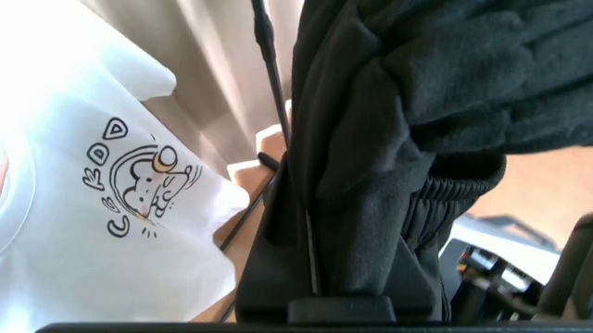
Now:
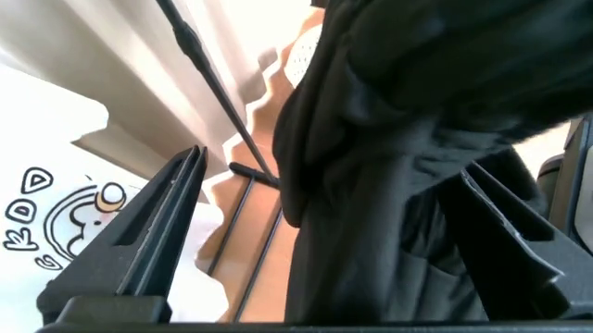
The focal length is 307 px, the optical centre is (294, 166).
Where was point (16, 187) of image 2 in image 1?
[100, 131]
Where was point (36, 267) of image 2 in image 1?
[102, 205]
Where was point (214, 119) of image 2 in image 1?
[253, 109]
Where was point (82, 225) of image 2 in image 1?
[137, 178]
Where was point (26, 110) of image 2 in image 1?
[113, 66]
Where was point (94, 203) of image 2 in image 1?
[152, 161]
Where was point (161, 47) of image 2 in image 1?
[228, 32]
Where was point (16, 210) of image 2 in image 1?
[95, 152]
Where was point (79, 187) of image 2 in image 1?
[144, 144]
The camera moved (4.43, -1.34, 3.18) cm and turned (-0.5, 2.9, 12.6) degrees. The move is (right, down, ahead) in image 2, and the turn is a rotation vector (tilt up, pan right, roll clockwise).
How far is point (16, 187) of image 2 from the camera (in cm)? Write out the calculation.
In image 1: (100, 131)
Lens distortion: small
Corrected for the turn = (100, 131) rotated by (0.5, -2.9, -12.6) degrees = (74, 173)
Shift in x = 74 - 16 = 58 px
Pixels from centre = 74 - 294 = -220 px
Depth = (focal length * move right - pixels from centre * move ahead) / shift = (307 * 4.43 - (-220) * 3.18) / 58 = (1360.01 - (-699.6)) / 58 = 2059.61 / 58 = 35.5 cm
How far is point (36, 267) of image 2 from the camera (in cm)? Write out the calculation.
In image 1: (102, 205)
Lens distortion: small
Corrected for the turn = (102, 205) rotated by (0.5, -2.9, -12.6) degrees = (94, 247)
Shift in x = 94 - 36 = 58 px
Pixels from centre = 94 - 294 = -200 px
Depth = (focal length * move right - pixels from centre * move ahead) / shift = (307 * 4.43 - (-200) * 3.18) / 58 = (1360.01 - (-636)) / 58 = 1996.01 / 58 = 34.4 cm
